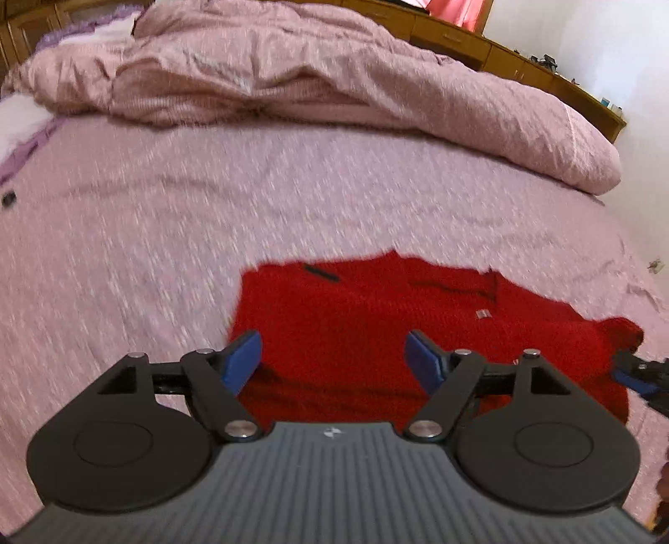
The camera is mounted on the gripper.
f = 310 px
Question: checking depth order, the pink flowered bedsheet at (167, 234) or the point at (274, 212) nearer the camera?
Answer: The pink flowered bedsheet at (167, 234).

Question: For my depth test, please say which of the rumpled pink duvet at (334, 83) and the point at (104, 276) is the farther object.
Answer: The rumpled pink duvet at (334, 83).

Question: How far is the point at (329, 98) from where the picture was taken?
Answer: About 0.530 m.

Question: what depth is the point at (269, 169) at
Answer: About 0.446 m.

